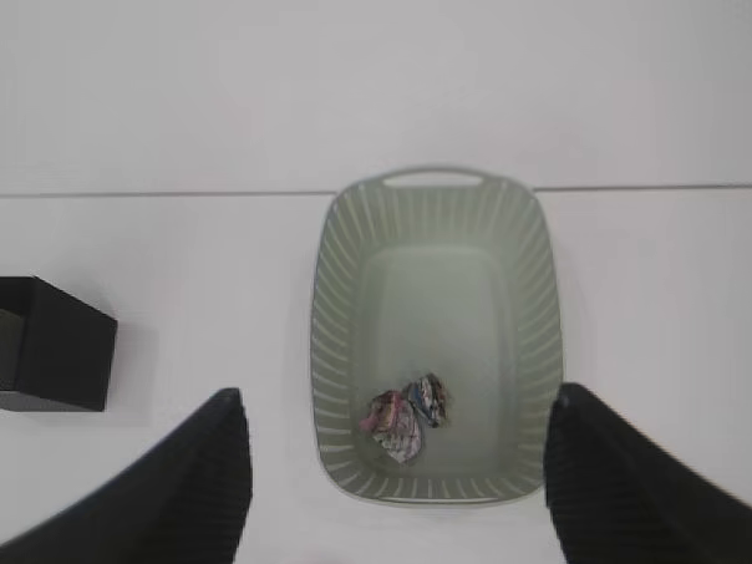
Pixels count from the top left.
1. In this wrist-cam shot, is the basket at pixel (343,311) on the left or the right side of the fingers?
left
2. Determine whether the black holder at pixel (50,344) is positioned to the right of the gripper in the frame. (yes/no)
no
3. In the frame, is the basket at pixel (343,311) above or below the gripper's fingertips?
above
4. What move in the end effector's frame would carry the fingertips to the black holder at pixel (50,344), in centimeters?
left: 23.2, then down: 14.4, then forward: 27.2
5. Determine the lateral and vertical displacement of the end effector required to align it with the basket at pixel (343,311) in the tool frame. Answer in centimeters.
left: 3.4, then down: 14.2
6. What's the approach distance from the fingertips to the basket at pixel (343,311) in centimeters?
30.8
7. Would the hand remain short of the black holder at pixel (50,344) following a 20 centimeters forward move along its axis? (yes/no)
yes
